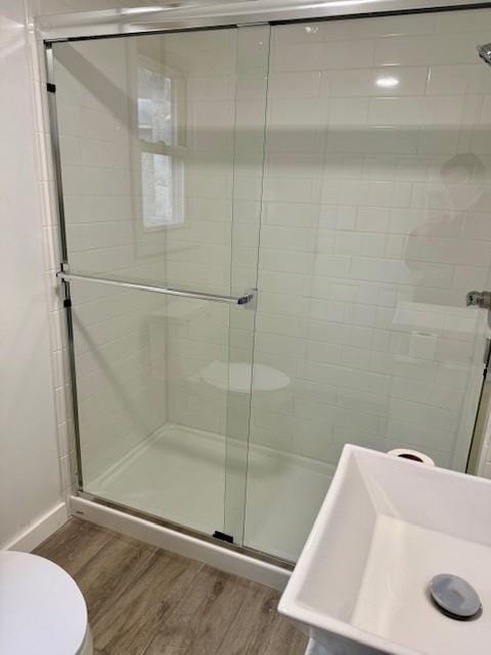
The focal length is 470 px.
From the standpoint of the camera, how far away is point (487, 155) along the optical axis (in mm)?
1802

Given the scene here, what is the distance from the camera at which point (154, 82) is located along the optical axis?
6.91ft

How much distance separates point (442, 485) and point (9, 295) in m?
1.43

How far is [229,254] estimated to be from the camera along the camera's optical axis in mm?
2221

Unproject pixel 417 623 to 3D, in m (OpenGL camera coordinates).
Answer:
(0.28, -0.49, -0.77)

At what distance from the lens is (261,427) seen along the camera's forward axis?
92.4 inches

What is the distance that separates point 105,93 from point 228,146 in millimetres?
577

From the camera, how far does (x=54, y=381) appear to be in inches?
73.2

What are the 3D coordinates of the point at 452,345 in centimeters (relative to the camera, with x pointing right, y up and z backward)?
(87, -8, -196)

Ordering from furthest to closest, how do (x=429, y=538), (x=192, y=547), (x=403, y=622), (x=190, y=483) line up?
(x=190, y=483) → (x=192, y=547) → (x=429, y=538) → (x=403, y=622)

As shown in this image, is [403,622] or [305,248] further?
[305,248]

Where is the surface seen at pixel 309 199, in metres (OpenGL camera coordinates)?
(0.29, 0.59, -2.15)

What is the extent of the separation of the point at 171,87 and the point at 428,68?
112 centimetres

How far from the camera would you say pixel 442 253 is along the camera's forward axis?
1.95m

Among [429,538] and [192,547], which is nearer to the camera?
[429,538]

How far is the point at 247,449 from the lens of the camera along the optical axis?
209cm

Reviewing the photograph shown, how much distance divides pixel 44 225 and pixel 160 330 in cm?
82

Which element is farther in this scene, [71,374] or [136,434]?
[136,434]

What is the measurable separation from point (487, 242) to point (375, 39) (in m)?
0.92

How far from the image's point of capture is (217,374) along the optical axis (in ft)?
7.52

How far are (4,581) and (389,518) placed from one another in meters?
0.95

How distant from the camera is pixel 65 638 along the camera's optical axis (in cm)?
103

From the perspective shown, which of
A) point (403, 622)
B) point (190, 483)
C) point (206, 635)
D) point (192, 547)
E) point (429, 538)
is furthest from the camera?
point (190, 483)
